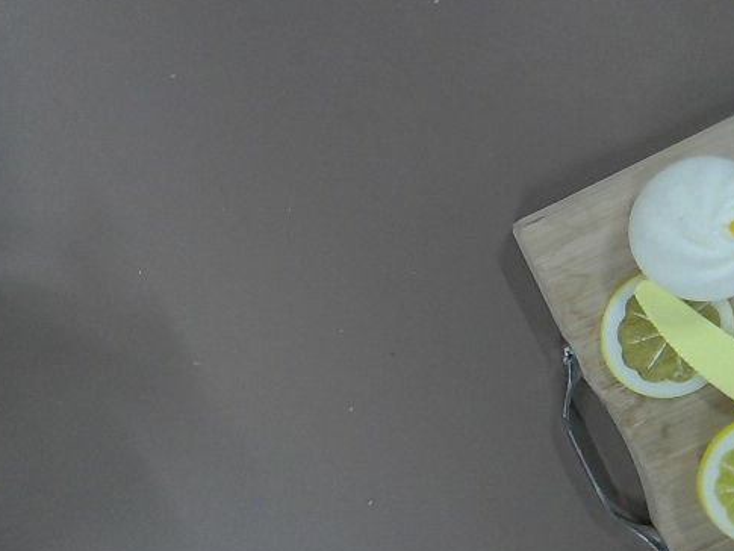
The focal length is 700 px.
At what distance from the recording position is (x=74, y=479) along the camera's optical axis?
1.156 ft

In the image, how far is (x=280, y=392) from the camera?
0.344m

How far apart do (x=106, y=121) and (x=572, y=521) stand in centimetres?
29.7

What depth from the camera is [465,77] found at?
0.325m

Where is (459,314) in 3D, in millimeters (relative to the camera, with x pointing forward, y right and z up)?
(338, 44, -18)

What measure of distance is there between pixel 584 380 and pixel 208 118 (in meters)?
0.218

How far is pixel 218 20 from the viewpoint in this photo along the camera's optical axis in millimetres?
325

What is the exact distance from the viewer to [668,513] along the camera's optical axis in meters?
0.329

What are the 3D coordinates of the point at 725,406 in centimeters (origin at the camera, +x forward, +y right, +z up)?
(32.2, 16.2, -5.9)

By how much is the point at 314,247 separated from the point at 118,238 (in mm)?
95

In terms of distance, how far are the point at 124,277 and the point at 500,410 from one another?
194 millimetres

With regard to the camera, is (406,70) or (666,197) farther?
(406,70)

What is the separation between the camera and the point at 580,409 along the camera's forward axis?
341mm

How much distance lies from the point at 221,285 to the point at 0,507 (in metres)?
0.166

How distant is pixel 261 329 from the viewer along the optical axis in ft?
1.119

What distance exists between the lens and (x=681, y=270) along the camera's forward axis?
286mm

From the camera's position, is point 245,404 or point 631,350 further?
point 245,404

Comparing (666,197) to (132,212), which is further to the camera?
(132,212)

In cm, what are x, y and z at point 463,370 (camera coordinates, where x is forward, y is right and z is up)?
(34.1, 4.7, -4.6)

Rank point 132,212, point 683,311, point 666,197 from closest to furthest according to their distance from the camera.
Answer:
point 666,197
point 683,311
point 132,212

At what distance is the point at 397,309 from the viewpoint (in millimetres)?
338

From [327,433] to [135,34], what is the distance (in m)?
0.211

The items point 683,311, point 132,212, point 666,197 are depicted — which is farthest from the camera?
point 132,212
